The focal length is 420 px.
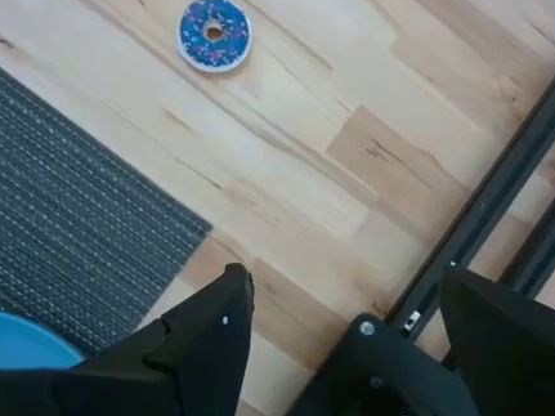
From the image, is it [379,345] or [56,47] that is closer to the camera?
[379,345]

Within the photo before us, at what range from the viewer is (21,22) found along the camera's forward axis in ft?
0.951

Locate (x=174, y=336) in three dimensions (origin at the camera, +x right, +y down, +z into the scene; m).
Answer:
(-0.017, 0.021, 0.069)

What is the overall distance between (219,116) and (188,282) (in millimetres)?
117

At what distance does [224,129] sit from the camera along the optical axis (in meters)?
0.294

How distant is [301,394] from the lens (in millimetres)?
273

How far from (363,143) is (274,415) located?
203mm

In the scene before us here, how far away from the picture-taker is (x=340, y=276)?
0.972 feet

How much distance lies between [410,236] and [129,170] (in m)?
0.202

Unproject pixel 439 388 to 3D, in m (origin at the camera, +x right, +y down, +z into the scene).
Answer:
(0.108, 0.120, 0.268)

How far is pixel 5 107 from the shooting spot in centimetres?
28.9

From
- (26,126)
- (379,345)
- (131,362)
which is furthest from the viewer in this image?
(26,126)

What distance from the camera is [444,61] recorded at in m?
0.299

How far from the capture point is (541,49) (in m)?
0.301

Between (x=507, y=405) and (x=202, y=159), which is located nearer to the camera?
(x=507, y=405)

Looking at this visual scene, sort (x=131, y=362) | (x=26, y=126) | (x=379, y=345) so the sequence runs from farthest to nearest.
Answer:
(x=26, y=126) → (x=379, y=345) → (x=131, y=362)

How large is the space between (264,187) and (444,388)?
0.182 meters

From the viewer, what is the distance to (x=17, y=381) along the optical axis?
0.121ft

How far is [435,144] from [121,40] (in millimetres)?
232

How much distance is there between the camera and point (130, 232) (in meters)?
0.291

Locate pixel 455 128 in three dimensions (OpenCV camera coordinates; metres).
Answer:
(0.131, -0.059, 0.299)

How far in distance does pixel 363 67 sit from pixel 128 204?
19.1 cm

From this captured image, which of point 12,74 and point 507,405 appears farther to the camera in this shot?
point 12,74
